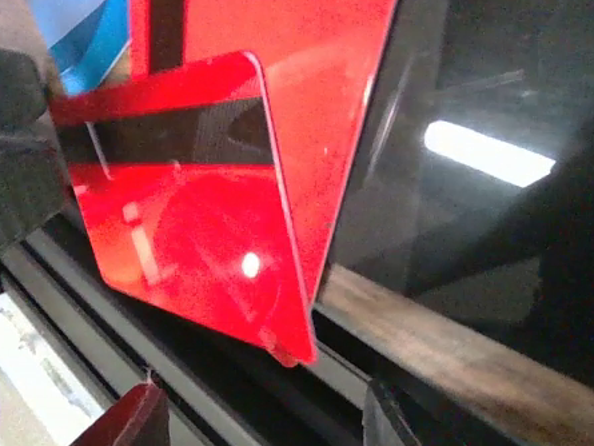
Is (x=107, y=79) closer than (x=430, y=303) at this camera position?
No

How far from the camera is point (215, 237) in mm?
102

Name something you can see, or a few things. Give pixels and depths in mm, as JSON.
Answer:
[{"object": "black frame rail", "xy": [234, 442], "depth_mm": 122}]

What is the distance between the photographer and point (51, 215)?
4.05 inches

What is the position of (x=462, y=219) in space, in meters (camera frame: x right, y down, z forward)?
(0.020, 0.000, 0.065)

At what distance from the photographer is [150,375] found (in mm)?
147

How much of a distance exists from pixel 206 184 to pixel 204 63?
23mm

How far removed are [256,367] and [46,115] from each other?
0.089 meters

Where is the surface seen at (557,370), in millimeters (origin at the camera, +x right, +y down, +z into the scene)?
(31, 17, 63)

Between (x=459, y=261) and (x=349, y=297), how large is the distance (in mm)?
21

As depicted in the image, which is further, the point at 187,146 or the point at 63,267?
the point at 63,267

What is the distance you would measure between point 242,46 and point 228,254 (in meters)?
0.040

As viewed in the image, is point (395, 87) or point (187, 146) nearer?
point (395, 87)

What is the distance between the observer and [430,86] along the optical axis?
62mm

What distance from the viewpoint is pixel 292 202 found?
3.28 inches

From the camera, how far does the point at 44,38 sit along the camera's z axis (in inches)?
4.89

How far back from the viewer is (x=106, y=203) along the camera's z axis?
131mm

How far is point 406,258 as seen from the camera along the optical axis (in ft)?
0.237
